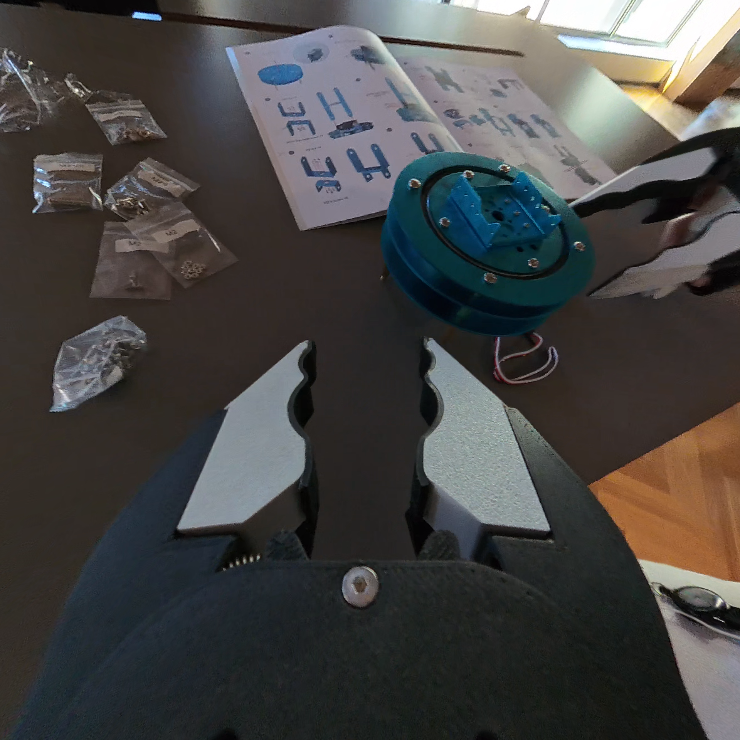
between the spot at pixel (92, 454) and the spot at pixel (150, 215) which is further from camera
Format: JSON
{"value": "spot at pixel (150, 215)"}
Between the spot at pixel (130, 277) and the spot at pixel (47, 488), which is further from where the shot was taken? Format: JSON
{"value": "spot at pixel (130, 277)"}
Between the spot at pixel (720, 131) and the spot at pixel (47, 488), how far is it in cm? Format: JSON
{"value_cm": 46.5}
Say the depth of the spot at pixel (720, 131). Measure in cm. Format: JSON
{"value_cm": 22.3}
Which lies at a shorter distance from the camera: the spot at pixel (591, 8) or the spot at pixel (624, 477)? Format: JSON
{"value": "spot at pixel (624, 477)"}
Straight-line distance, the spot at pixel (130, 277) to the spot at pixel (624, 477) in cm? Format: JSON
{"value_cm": 206.2}
